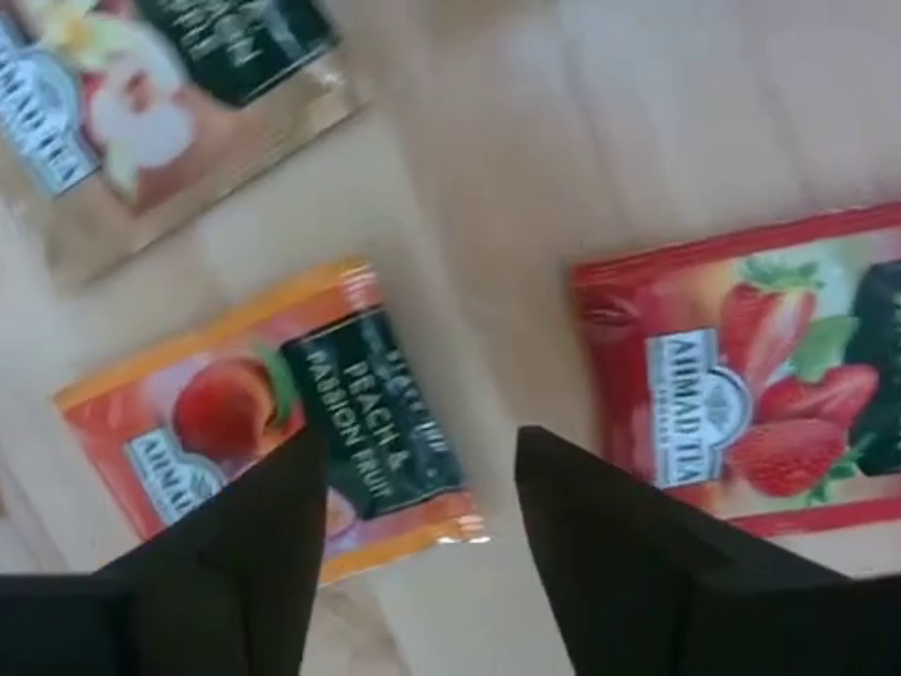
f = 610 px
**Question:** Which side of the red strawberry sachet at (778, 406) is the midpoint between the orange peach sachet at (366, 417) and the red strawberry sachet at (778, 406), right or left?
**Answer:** left

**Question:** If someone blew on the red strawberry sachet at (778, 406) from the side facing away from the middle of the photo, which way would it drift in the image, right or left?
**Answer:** left

